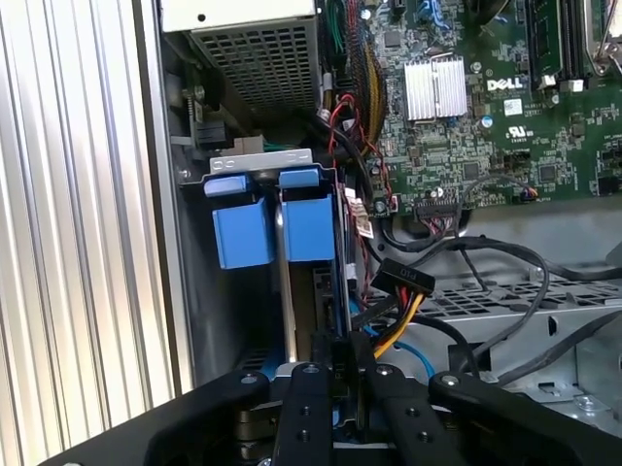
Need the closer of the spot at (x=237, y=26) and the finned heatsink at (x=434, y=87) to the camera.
the spot at (x=237, y=26)
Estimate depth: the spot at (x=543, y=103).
29.1 centimeters
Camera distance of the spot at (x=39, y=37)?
32.4 centimeters
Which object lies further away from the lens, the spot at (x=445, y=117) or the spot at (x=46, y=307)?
the spot at (x=46, y=307)
